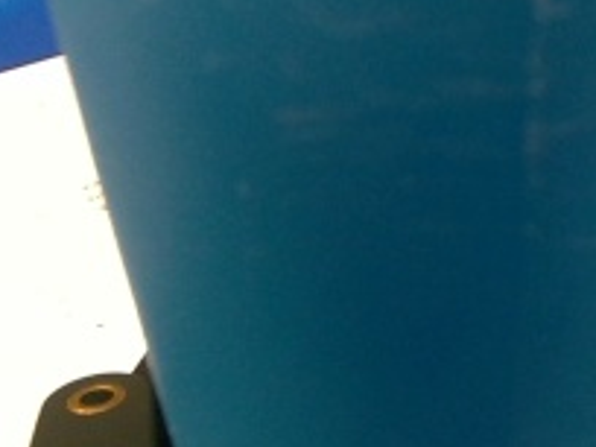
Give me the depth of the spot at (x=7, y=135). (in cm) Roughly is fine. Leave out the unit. 35
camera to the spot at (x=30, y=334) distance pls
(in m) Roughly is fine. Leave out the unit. 0.21
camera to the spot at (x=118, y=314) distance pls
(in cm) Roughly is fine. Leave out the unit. 21
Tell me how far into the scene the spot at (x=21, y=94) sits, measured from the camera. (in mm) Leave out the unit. 404
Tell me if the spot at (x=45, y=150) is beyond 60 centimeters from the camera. nope
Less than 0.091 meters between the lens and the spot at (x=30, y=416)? nope
